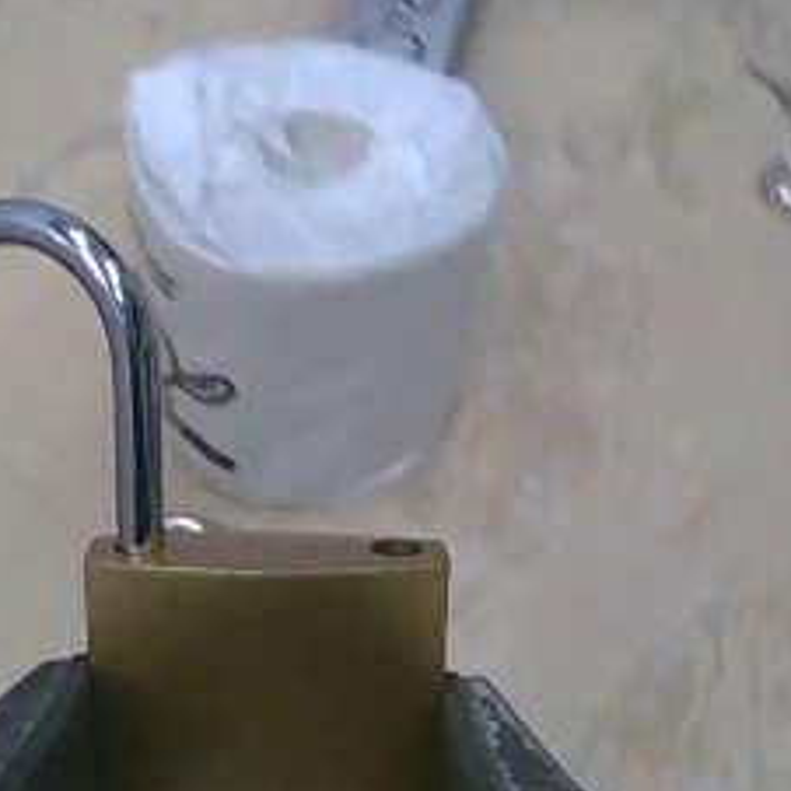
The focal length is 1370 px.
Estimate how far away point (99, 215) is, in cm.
52.1
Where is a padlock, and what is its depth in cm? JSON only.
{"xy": [267, 663], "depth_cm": 13.3}
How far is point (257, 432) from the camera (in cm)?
42.0
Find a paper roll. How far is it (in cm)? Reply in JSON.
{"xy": [313, 180], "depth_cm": 38.4}
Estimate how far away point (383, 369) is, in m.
0.406
